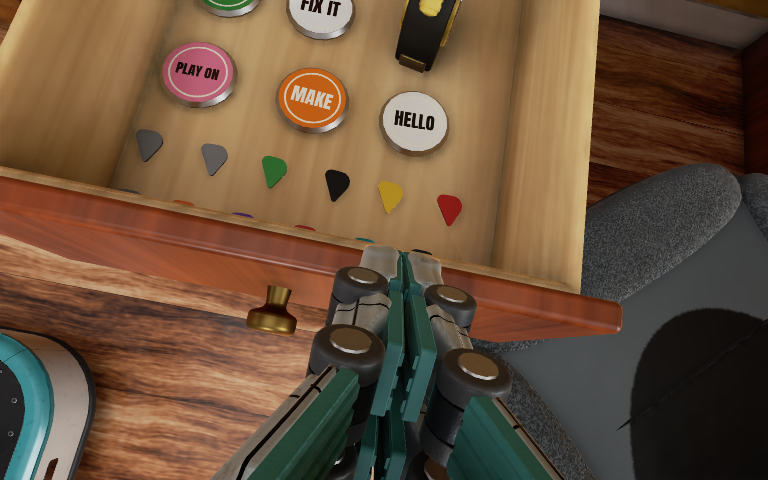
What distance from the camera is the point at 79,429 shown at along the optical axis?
73.1 cm

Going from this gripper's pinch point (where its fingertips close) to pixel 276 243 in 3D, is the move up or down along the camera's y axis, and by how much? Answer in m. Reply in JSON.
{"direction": "up", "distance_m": 0.029}

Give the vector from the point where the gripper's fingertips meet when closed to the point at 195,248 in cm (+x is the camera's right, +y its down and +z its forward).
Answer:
(-8.1, -2.7, 4.7)

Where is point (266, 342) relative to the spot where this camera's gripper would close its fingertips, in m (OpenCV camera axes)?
(-0.227, 0.166, 0.736)

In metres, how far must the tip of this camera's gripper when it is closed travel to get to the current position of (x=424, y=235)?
0.208

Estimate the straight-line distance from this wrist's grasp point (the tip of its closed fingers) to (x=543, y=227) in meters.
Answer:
0.157

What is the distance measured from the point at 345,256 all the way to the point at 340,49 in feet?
0.806

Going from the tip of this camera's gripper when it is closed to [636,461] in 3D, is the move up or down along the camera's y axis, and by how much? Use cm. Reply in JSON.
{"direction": "down", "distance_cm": 18.1}

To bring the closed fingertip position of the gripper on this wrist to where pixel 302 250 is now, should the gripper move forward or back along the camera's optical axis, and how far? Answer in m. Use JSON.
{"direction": "forward", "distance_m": 0.050}

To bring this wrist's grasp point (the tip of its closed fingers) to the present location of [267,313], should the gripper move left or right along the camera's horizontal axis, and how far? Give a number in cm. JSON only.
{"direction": "left", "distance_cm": 6.5}

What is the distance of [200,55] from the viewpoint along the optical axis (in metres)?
0.357

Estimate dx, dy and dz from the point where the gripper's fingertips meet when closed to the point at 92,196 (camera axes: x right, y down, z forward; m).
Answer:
(-0.123, -0.049, 0.046)

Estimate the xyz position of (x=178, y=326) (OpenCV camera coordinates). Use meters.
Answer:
(-0.389, 0.164, 0.870)

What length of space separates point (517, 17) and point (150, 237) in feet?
1.198

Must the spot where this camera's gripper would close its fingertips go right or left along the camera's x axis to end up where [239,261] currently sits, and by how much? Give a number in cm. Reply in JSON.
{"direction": "left", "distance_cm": 6.5}

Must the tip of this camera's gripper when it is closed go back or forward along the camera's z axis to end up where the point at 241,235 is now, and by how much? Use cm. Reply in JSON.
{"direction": "forward", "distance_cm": 4.9}

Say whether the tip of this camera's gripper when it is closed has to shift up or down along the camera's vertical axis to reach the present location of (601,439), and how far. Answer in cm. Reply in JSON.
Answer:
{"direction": "down", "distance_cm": 16.1}

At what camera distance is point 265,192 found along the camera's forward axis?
34.3 cm

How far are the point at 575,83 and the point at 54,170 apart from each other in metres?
0.306

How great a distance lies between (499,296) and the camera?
20.3 cm
